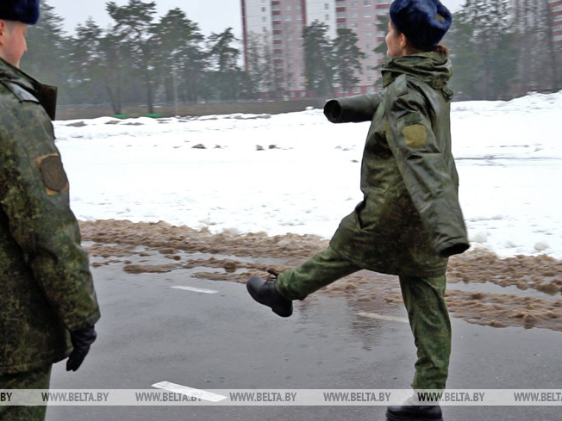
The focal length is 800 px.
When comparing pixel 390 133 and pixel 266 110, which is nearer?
pixel 390 133

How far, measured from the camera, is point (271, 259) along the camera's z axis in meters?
8.09

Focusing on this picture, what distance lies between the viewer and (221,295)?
6573 mm

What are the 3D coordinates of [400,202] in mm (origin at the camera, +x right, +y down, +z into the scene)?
(507, -33, 3396)

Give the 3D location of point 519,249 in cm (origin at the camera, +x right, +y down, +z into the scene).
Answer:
(242, 39, 807)

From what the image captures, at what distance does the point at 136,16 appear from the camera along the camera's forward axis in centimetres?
7542

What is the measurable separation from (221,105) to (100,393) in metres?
70.9

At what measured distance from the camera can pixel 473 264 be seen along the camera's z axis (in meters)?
7.37

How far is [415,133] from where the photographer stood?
10.3 feet

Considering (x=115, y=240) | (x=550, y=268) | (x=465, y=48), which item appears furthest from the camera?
(x=465, y=48)

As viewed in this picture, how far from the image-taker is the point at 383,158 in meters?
3.45

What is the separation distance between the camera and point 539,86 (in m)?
69.0

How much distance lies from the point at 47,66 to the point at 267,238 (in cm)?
7216

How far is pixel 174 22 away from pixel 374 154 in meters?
76.4

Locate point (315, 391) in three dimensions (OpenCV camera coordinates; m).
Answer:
(0.18, 0.95, 4.22)

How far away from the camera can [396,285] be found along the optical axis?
22.1ft

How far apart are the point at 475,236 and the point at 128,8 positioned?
7099 cm

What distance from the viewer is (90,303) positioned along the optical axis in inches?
95.1

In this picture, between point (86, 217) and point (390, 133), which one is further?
point (86, 217)

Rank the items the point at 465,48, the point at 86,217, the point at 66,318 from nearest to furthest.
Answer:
1. the point at 66,318
2. the point at 86,217
3. the point at 465,48

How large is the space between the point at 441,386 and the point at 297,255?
4740mm

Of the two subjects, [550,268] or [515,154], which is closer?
[550,268]

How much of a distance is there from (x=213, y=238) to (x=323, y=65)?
7189 centimetres
